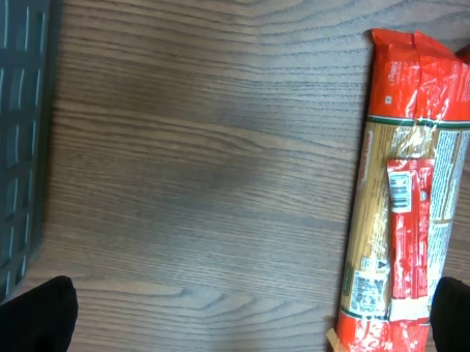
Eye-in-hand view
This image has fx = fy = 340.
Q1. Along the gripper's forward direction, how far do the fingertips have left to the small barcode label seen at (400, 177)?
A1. ~16.1 centimetres

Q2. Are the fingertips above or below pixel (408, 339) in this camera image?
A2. above

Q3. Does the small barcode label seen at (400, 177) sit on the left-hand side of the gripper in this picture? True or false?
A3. false

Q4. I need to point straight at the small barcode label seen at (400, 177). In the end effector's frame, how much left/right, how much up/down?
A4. right 11.6 centimetres and down 4.1 centimetres

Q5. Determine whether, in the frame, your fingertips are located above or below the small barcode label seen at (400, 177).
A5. below

